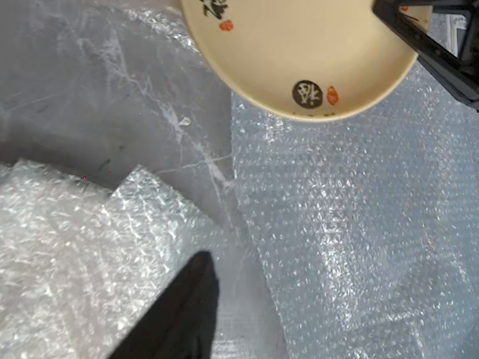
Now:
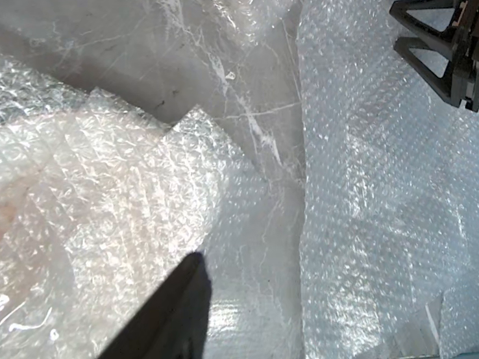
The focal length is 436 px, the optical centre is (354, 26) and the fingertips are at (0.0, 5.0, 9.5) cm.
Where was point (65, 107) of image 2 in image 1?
out of view
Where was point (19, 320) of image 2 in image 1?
out of view
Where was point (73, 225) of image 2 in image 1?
[2, 316]
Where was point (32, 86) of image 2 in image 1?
out of view
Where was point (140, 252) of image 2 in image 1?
[85, 334]
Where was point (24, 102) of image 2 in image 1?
out of view
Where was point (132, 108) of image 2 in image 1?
[65, 176]
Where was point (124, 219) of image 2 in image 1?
[63, 301]
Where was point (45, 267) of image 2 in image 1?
out of view
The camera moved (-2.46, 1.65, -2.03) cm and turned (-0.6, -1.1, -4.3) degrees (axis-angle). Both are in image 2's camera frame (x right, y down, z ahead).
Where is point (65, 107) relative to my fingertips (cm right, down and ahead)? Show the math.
Match in image 1: out of view, so can't triangulate
Estimated depth ≈ 24.5 cm
Right of the camera ≈ -16.2 cm
Down from the camera ≈ 4.3 cm
From the fingertips = (right, down, depth) − fingertips = (-16.2, 4.3, 24.5) − (0.0, 5.0, 9.5) = (-16.2, -0.7, 15.0) cm
If I closed now, would that point be between the fingertips? no
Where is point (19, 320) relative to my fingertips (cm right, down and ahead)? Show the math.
Match in image 1: out of view, so can't triangulate
Estimated depth ≈ 21.7 cm
Right of the camera ≈ -16.7 cm
Down from the camera ≈ 13.7 cm
From the fingertips = (right, down, depth) − fingertips = (-16.7, 13.7, 21.7) − (0.0, 5.0, 9.5) = (-16.7, 8.7, 12.2) cm
If I closed now, would that point be between the fingertips? no
